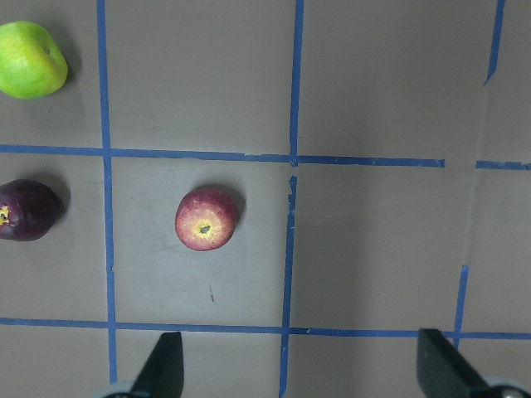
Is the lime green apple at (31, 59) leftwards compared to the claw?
Yes.
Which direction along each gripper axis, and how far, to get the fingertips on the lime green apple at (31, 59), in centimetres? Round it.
27cm left, 18cm up and 27cm forward.
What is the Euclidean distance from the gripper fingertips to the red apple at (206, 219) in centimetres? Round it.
30cm.
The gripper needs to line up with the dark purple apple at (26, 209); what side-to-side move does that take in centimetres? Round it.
29cm left.
